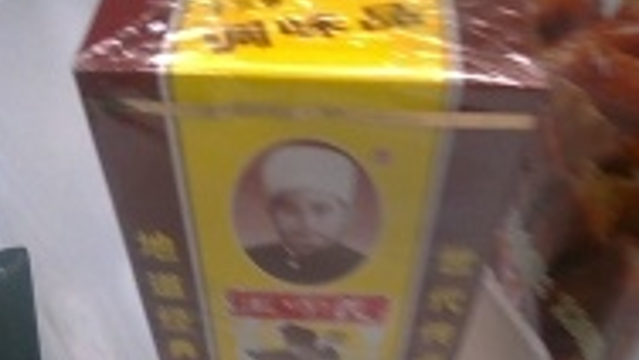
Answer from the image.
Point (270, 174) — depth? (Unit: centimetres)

Maybe 10.5 cm.

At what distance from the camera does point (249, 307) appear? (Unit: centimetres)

Somewhere near 13.0 cm.

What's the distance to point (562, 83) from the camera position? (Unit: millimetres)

Around 146 mm.

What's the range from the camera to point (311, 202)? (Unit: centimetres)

10.8 cm, roughly.

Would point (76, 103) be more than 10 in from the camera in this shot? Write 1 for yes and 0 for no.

0

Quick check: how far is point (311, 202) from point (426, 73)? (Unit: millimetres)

Around 27 mm.

